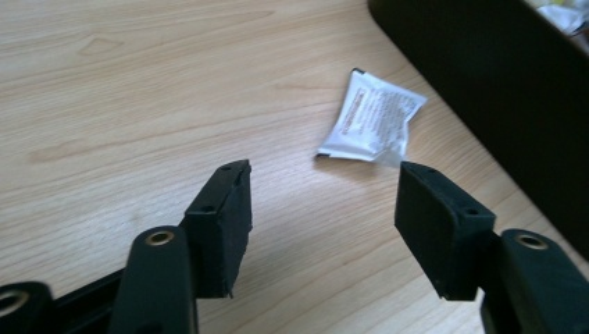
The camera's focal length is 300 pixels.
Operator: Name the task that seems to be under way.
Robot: Picking up a small packet
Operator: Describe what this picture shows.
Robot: A black two-fingered gripper is open above a light wood-grain surface where a small white packet with printed text lies beside a dark box.
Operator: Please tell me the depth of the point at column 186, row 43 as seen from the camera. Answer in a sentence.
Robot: The depth is 173 millimetres.
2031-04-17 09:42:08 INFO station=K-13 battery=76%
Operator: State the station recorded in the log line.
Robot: K-13
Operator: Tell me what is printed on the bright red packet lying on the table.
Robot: The packet on the table is white rather than red, and its small print is too blurry to read.
